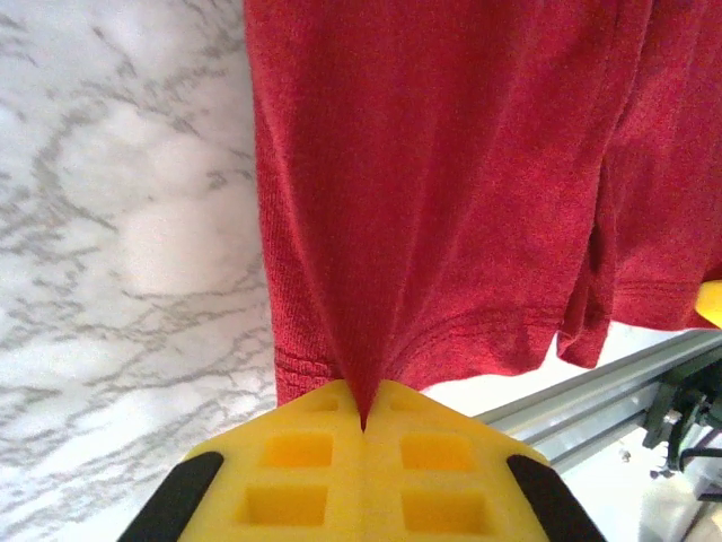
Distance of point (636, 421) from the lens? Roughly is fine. 330 mm
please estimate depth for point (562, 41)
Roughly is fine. 125 mm
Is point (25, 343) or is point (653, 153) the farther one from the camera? point (653, 153)
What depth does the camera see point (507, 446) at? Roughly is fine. 66 mm
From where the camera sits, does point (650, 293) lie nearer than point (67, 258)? no
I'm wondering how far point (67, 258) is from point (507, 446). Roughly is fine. 83 mm
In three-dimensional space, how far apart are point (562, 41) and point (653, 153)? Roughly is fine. 71 mm
